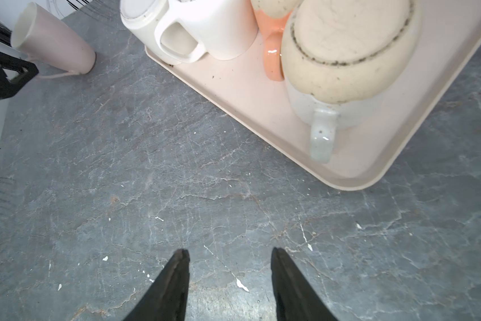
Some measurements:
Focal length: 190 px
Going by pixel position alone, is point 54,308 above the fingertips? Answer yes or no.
no

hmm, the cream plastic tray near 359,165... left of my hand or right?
right

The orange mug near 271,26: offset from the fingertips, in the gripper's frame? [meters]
0.044 meters right, 0.104 meters up and 0.158 meters forward

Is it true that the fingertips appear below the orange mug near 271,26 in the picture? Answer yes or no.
yes

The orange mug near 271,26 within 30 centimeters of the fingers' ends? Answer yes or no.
yes

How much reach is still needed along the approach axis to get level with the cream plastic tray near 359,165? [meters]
0.094 meters

